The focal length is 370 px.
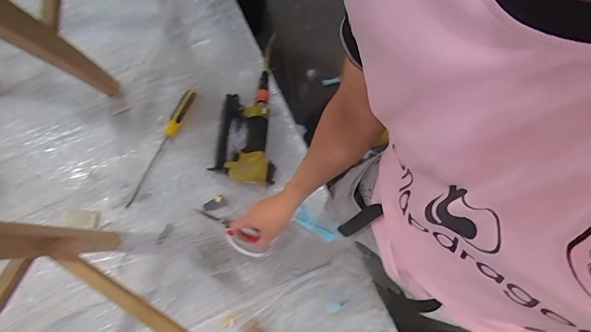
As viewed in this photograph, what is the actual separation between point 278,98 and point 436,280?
1.820ft

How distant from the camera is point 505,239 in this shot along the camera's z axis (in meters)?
0.239

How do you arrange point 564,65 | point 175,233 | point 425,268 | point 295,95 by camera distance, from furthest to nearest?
point 295,95, point 175,233, point 425,268, point 564,65

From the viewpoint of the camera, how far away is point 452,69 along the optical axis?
0.208m

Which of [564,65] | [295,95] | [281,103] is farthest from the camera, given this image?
[295,95]

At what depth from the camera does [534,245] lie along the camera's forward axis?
8.50 inches

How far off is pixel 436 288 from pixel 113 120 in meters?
0.751

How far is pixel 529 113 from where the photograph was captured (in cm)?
18.0

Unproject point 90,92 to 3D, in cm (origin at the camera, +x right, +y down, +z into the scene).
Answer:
(-46.9, -16.9, 84.7)

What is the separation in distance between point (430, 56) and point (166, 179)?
695mm

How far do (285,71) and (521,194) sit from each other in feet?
4.865

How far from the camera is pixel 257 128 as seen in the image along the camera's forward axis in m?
0.797

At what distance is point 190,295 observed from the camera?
2.471 ft

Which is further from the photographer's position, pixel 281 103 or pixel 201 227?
pixel 281 103

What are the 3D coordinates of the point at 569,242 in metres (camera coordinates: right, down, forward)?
(0.140, 0.039, 0.189)

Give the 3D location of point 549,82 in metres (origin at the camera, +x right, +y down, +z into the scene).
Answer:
(0.115, -0.038, 0.168)

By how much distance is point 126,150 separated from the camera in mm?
823

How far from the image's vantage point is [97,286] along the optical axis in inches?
20.53

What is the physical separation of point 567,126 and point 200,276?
718 millimetres

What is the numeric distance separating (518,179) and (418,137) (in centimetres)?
8.7

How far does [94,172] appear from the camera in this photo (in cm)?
80.7

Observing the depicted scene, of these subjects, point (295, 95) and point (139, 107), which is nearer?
point (139, 107)

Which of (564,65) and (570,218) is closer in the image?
(564,65)
